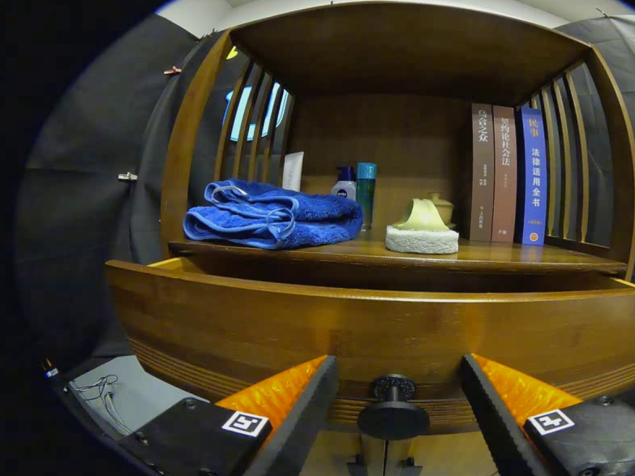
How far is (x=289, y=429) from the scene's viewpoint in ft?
0.23

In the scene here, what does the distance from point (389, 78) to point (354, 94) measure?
0.372 feet

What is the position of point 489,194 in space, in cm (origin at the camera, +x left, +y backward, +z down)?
(-25.2, -33.5, -8.2)

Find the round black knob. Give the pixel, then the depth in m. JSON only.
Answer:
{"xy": [394, 409], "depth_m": 0.097}

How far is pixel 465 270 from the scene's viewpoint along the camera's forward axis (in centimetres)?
19.3

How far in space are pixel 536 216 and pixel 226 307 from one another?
0.41m

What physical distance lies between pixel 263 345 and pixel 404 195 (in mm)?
467

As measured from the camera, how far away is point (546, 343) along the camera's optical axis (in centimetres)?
10.4

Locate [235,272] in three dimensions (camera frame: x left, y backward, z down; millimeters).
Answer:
(90, -276, 40)

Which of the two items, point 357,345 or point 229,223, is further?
point 229,223

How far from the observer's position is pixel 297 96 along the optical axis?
0.56 m

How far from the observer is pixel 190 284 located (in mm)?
170

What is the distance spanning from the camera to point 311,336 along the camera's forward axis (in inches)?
5.70

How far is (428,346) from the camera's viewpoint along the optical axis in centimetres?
12.6

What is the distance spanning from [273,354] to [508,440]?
13.9 cm

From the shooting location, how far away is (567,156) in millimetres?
249

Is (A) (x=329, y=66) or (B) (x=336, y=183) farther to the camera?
(B) (x=336, y=183)

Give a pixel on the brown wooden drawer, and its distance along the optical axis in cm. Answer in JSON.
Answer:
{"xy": [394, 330], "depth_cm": 13.1}

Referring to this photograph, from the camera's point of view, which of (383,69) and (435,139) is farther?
(435,139)
